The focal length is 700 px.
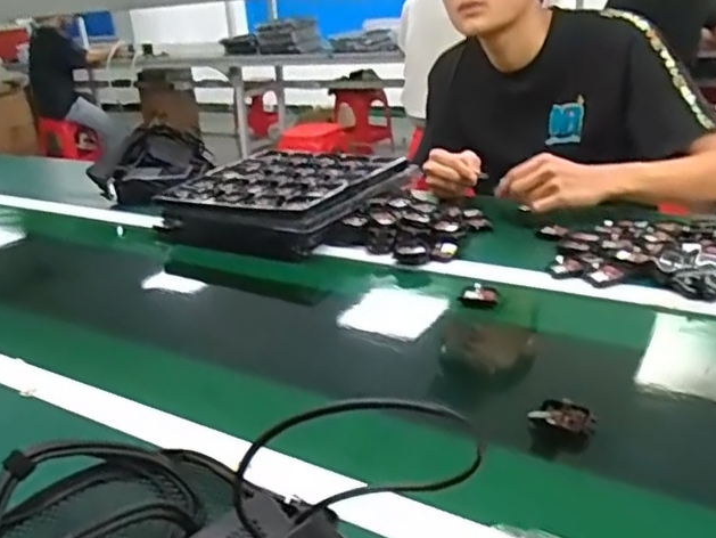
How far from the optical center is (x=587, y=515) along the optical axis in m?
0.674

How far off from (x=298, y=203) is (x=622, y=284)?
45.4cm

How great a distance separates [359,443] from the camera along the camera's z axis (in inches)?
26.14

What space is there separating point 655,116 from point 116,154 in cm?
98.6

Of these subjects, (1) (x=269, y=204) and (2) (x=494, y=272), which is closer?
(2) (x=494, y=272)

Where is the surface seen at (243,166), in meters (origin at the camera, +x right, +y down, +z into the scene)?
(-0.207, -0.183, 1.255)

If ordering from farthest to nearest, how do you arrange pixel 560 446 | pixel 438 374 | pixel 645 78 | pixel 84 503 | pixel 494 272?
pixel 438 374, pixel 645 78, pixel 494 272, pixel 560 446, pixel 84 503

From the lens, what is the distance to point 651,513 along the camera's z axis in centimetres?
65.8

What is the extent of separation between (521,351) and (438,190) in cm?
43.9

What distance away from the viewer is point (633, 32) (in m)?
1.164

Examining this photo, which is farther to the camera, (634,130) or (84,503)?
(634,130)

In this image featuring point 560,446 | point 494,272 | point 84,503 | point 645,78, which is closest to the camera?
point 84,503

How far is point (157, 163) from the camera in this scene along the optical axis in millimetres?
1343

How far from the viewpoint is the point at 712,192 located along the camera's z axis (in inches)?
44.17

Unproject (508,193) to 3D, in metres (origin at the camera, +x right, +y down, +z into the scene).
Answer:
(0.221, -0.112, 1.058)

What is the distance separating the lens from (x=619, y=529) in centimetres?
66.4

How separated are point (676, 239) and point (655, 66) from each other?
0.364m

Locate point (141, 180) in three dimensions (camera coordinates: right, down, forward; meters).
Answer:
(-0.407, -0.166, 1.302)

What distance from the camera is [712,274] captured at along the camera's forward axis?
0.832 metres

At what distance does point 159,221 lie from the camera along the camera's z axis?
1.168m

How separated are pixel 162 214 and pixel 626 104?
2.550ft

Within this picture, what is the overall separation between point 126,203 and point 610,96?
0.904 m

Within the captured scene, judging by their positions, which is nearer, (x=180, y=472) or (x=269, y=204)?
(x=180, y=472)
